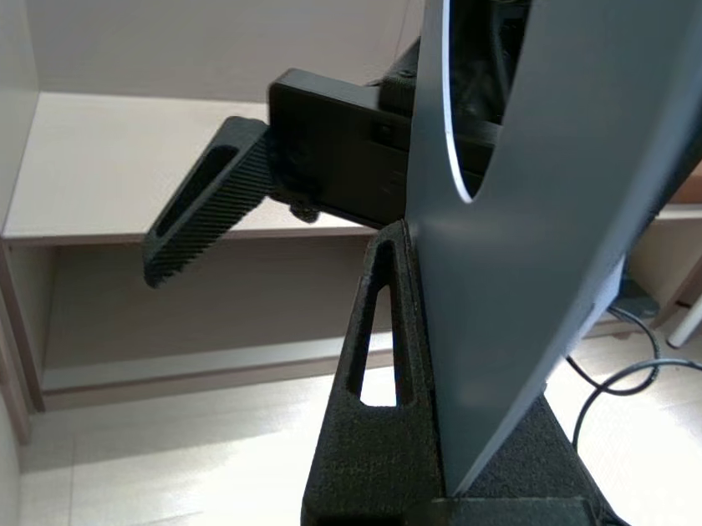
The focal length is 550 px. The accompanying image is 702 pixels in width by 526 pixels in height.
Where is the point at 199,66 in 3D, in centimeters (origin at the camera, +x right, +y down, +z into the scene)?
(-31.8, -41.1, 114.0)

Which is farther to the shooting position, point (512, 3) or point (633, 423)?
point (633, 423)

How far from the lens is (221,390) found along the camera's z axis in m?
1.110

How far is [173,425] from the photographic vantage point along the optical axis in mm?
1028

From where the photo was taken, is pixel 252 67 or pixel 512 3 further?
pixel 252 67

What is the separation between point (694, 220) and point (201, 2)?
3.843 feet

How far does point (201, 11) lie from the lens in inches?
41.99

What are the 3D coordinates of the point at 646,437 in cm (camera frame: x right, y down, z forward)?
(67.4, 40.1, 120.8)

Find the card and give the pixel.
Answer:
[539, 231]

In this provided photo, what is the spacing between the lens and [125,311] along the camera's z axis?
114.3 centimetres

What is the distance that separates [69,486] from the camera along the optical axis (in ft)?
2.989

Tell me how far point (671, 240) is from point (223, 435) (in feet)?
3.906

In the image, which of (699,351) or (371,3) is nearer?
(371,3)

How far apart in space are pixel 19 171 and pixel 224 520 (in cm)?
67.1

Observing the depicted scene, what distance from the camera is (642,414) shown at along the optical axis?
4.147 ft

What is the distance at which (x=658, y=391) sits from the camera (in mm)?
1318

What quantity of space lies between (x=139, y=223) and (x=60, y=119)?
35.4 centimetres

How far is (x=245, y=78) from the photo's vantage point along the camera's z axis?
1.180 m
